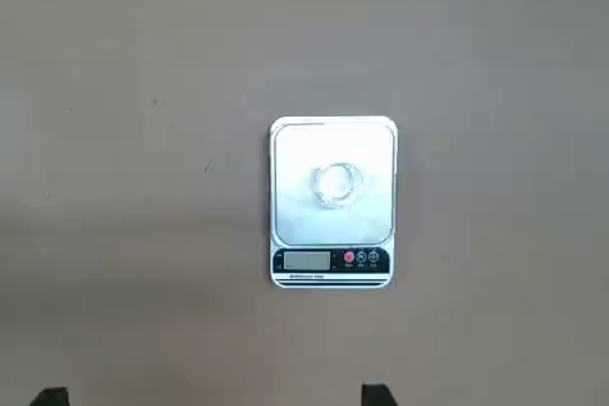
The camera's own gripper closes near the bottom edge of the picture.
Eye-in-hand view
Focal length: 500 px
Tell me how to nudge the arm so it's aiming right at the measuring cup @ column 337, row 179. right: 10.9 cm and up: 4.6 cm
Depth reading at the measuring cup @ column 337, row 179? 56.5 cm
